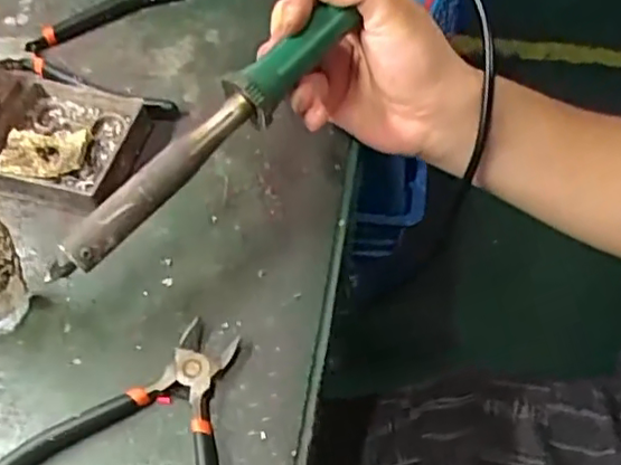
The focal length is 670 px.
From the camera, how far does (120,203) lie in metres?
0.33

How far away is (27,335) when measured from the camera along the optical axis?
351 mm

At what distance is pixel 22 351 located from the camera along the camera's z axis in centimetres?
34.5

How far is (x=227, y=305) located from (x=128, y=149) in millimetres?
119

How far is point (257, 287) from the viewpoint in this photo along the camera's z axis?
0.37m

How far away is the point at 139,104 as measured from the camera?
1.385ft

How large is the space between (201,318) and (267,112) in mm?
113

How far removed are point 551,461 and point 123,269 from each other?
0.941ft

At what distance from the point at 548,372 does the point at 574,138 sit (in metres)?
0.87

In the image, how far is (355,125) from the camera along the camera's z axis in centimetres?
41.7

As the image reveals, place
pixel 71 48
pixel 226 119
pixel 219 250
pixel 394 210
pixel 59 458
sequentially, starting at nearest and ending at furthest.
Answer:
1. pixel 59 458
2. pixel 226 119
3. pixel 219 250
4. pixel 71 48
5. pixel 394 210

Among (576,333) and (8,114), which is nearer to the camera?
(8,114)

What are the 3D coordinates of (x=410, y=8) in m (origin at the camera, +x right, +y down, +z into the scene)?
(0.053, -0.119, 0.377)

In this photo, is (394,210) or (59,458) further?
(394,210)

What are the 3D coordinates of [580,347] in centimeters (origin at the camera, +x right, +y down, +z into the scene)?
(47.5, 20.4, 119.6)

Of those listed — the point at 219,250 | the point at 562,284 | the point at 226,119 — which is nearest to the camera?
the point at 226,119

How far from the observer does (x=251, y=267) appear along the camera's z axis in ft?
1.24

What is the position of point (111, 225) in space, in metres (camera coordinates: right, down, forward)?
(-0.097, -0.003, 0.326)

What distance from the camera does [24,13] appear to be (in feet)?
1.61

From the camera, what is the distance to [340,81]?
0.42 metres

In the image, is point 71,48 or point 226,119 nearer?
point 226,119

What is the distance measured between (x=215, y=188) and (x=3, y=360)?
0.504 feet

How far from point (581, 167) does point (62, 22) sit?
358 millimetres
